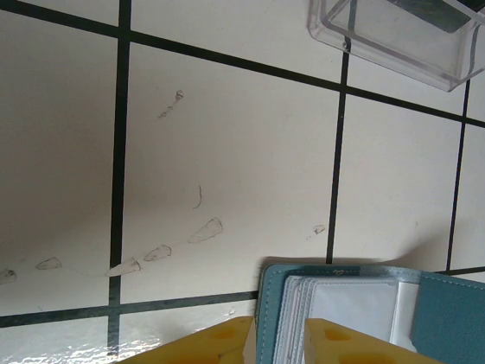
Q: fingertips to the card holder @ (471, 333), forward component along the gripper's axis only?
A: about 6.1 centimetres
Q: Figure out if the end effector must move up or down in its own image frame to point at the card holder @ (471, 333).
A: down
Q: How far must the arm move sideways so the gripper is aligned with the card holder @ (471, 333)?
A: right 10.0 centimetres
